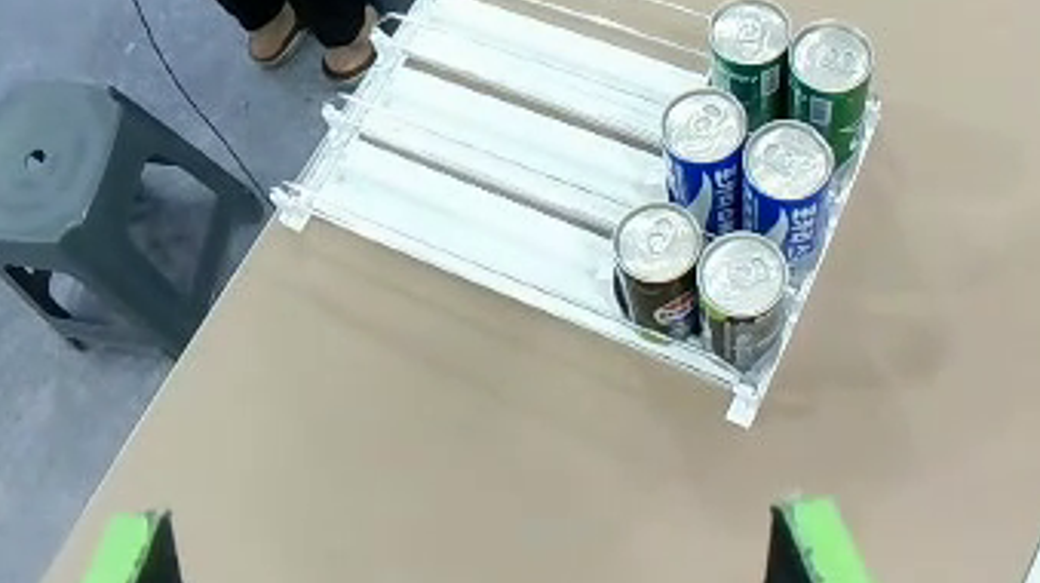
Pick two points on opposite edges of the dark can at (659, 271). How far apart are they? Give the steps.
Real size ≈ 4.4 cm
Edge pixels: (618, 271), (694, 271)
Size in pixels = 694 - 618 = 76 px
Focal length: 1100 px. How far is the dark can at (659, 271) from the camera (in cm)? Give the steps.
Distance = focal length × real size / size in pixels = 1100 × 4.4 / 76 = 63.7 cm
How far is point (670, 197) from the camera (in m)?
0.70
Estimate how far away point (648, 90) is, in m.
0.81
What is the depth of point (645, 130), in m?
0.80
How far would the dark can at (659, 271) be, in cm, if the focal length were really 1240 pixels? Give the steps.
Distance = focal length × real size / size in pixels = 1240 × 4.4 / 76 = 71.8 cm
